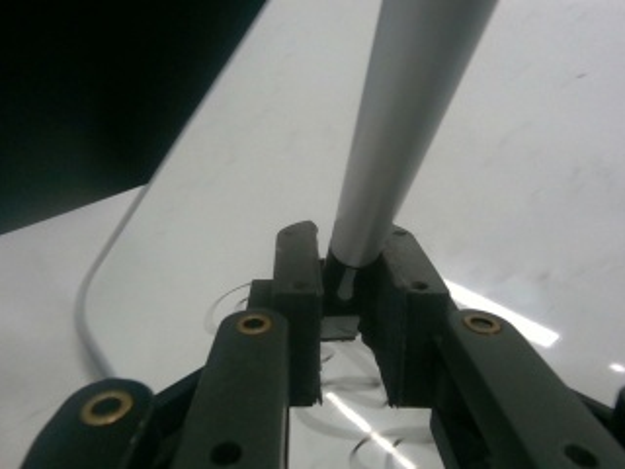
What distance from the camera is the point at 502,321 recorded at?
7.4cm

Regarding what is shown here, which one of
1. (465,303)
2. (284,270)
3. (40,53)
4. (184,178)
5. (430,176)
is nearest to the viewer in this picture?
(284,270)

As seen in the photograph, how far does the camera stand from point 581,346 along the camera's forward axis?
0.415 ft

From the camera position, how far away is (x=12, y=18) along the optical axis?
36.9 cm

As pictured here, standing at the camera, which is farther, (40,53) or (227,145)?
(40,53)

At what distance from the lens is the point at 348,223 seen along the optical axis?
0.08m

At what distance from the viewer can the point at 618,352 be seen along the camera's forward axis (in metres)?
0.12

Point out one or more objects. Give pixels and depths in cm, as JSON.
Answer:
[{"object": "marker", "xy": [397, 127], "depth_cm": 6.1}]

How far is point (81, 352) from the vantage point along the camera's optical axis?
0.29 meters

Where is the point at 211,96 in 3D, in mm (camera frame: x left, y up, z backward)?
(69, 94, -289)

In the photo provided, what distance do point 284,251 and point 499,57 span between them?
0.14m

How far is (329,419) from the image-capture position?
0.16 metres

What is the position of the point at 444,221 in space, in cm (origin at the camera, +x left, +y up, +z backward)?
(-5.1, 0.5, -16.5)

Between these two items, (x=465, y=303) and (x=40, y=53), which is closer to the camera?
(x=465, y=303)

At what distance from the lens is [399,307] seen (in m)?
0.08

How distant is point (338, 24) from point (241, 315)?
219mm

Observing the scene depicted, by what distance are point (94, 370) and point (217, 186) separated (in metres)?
0.15

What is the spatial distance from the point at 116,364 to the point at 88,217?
25.7cm
